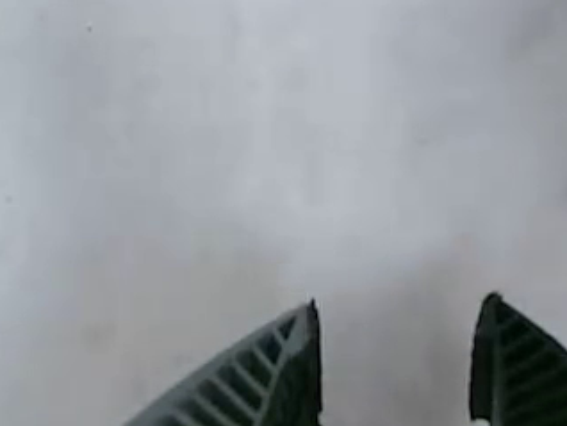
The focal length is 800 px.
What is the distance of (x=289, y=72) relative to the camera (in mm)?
179

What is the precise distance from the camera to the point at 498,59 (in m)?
0.161

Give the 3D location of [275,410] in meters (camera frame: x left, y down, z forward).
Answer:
(0.001, 0.026, 0.108)

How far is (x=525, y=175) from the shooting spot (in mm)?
156

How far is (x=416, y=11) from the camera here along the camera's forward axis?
17.0 cm

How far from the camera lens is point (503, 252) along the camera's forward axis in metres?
0.155

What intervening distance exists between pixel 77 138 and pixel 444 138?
0.088 meters

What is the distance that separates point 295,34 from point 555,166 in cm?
6.5

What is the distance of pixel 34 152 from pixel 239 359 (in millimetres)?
101

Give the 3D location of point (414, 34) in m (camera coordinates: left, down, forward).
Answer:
(-0.028, -0.038, 0.169)

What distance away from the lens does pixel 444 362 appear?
6.17 inches

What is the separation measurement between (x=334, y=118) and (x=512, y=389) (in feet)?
0.266

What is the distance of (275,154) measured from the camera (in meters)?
0.177

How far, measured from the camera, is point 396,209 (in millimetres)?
165

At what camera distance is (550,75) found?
157mm

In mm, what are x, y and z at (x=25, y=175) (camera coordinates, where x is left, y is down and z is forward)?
(60, -9, 196)

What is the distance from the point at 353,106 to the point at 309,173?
17mm

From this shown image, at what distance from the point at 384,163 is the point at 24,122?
0.298 ft
